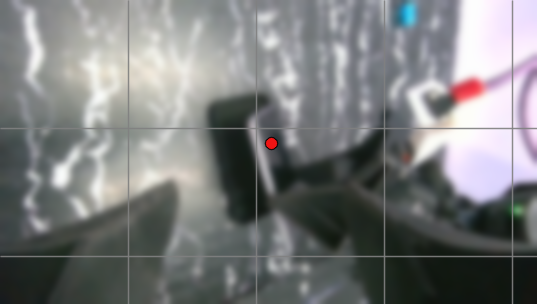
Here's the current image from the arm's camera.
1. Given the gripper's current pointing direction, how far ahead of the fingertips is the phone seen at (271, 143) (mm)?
105 millimetres.
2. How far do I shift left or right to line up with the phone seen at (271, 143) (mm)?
Right by 10 millimetres.
